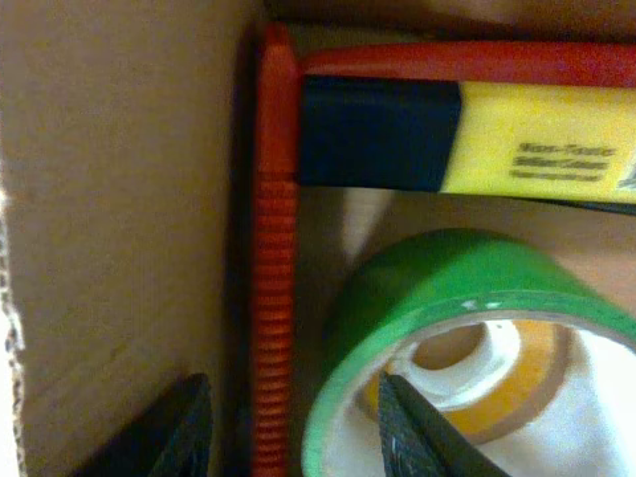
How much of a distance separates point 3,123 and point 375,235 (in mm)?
111

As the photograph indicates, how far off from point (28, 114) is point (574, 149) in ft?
0.321

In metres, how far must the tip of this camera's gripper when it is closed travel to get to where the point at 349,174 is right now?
0.050

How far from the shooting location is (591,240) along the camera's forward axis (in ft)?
0.452

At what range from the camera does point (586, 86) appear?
0.093 metres

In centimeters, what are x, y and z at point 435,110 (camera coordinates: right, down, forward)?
(2.4, -2.6, 9.0)

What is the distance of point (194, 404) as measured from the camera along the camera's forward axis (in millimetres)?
78

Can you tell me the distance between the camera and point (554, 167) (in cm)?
9.4

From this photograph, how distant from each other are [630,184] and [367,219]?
0.068 meters

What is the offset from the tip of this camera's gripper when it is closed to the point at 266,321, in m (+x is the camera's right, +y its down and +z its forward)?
(-0.007, -0.015, 0.006)

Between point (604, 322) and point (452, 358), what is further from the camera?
point (452, 358)

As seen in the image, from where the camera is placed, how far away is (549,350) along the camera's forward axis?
0.459 ft

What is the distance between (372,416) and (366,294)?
54mm

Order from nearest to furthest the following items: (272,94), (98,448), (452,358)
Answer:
(98,448) → (272,94) → (452,358)

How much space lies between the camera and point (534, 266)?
11.0cm

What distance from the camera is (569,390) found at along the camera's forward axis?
139 mm

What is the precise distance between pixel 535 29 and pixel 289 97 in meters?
0.066

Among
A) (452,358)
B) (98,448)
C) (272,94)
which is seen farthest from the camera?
(452,358)

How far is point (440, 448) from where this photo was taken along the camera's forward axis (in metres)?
0.063

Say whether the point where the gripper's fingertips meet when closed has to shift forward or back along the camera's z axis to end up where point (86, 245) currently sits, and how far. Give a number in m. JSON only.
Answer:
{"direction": "back", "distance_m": 0.040}

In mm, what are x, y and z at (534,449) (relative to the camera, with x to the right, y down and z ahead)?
(70, 68, 142)

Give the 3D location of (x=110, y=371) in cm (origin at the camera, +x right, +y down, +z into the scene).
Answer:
(-3.1, 2.0, 6.3)

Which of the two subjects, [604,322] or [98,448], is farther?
[604,322]

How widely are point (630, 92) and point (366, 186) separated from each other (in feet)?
0.191

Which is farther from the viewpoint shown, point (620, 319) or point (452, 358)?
point (452, 358)

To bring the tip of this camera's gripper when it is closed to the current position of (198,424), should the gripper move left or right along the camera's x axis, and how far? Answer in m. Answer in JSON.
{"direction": "left", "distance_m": 0.018}

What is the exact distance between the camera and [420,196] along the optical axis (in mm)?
136
